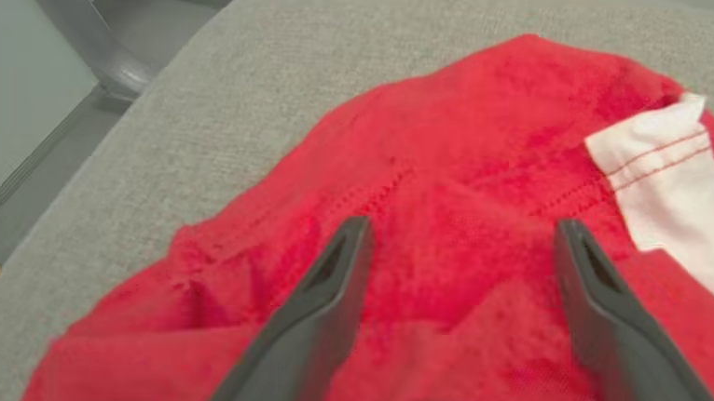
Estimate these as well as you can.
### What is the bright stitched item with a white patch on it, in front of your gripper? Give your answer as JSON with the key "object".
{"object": "red cloth or garment"}

### Let me check the distance from the surface at (510,33) to the garment at (458,167).
~100mm

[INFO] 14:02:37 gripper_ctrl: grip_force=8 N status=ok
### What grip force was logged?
8 N

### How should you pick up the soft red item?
Pinch a raised fold, then lift gently.

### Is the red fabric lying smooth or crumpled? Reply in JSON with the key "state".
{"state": "crumpled"}

### How far would I have to move to get from the surface at (101,45) to the surface at (261,380) in a straight line?
~586mm

